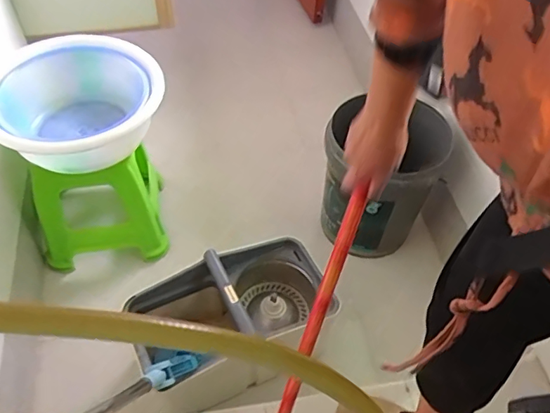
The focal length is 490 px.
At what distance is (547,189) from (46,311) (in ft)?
0.896

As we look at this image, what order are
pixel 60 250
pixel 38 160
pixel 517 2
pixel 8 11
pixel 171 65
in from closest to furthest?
pixel 517 2 → pixel 38 160 → pixel 60 250 → pixel 8 11 → pixel 171 65

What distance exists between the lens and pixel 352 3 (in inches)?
77.17

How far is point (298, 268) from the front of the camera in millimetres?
1145

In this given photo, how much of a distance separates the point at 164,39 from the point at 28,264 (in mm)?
1133

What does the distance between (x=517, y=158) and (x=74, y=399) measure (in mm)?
1156

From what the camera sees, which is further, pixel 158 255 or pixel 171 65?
pixel 171 65

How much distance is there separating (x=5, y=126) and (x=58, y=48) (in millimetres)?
215

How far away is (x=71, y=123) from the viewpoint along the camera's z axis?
1.193 meters

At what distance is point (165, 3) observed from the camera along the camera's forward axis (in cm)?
146.5

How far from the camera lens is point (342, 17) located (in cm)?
201.8

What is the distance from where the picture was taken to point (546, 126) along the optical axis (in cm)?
24.4

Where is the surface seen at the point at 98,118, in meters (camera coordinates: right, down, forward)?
(-0.438, -0.216, 1.214)

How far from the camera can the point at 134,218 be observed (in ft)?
4.171

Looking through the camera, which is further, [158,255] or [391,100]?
[158,255]

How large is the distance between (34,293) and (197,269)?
481 millimetres

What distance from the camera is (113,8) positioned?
1.577 meters

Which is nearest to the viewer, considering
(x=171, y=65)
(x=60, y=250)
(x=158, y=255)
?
(x=60, y=250)

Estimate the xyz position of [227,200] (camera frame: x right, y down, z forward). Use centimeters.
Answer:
(-15.7, -1.8, 159.0)

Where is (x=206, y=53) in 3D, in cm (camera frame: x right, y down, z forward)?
(-30.7, -67.0, 219.5)

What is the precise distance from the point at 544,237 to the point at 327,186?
1.010 m

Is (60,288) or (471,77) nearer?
(471,77)

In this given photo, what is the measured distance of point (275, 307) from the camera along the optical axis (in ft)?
3.641
